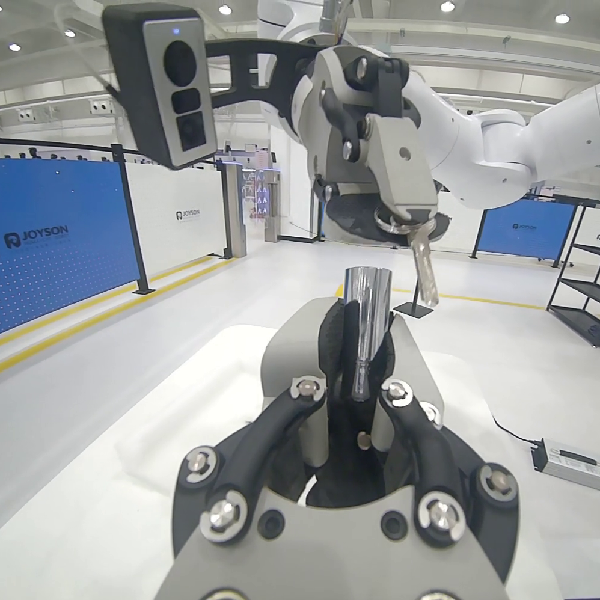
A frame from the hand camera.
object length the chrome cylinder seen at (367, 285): 5 cm.
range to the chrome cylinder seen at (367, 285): 10 cm.
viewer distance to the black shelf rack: 260 cm.
